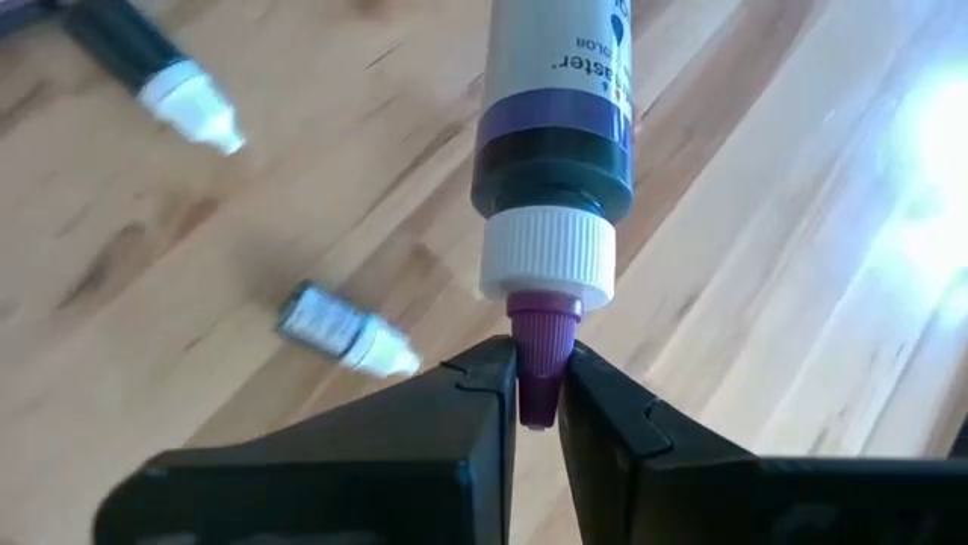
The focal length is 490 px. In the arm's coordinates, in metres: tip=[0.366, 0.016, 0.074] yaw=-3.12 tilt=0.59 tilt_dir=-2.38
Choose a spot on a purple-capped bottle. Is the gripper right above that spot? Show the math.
Purple-capped bottle: pixel (552, 165)
Where the gripper would land: (427, 326)
Offset right in the picture ≈ -0.007 m (measured parallel to the ground, though from here the point appears right of the landing spot)
Offset up in the picture ≈ 0.037 m
Picture right, in the arm's axes = (cos(yaw), sin(yaw)) = (cos(-3.12), sin(-3.12)) = (-1.000, -0.022)
Picture up, in the arm's axes = (-sin(yaw), cos(yaw)) = (0.022, -1.000)
Move = offset right × picture right + offset up × picture up = -0.007 × (-1.000, -0.022) + 0.037 × (0.022, -1.000) = (0.008, -0.037) m
New position = tip + move = (0.366, 0.016) + (0.008, -0.037) = (0.374, -0.021) m
Distance to move = √(0.008² + (-0.037)²) = 0.038 m
Lined up (within 0.02 m)? 0.038 ≥ 0.02, so no
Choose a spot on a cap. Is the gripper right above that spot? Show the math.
Cap: pixel (179, 96)
Where the gripper would land: (427, 326)
Offset right in the picture ≈ -0.077 m
Offset up in the picture ≈ 0.066 m
Picture right, in the arm's axes = (cos(yaw), sin(yaw)) = (cos(-3.12), sin(-3.12)) = (-1.000, -0.022)
Picture up, in the arm's axes = (-sin(yaw), cos(yaw)) = (0.022, -1.000)
Move = offset right × picture right + offset up × picture up = -0.077 × (-1.000, -0.022) + 0.066 × (0.022, -1.000) = (0.078, -0.064) m
New position = tip + move = (0.366, 0.016) + (0.078, -0.064) = (0.444, -0.048) m
Distance to move = √(0.078² + (-0.064)²) = 0.101 m
Lined up (within 0.02 m)? 0.101 ≥ 0.02, so no
